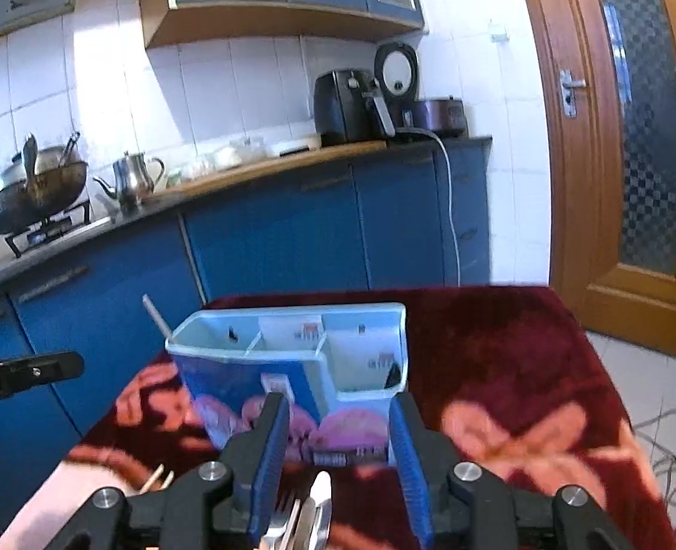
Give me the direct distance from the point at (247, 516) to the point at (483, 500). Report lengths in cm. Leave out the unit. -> 5.0
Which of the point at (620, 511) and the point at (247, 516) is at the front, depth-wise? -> point at (247, 516)
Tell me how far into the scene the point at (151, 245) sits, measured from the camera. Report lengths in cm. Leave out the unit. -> 64.1
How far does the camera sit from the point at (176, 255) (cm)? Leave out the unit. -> 67.9
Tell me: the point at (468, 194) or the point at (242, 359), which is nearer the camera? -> point at (242, 359)
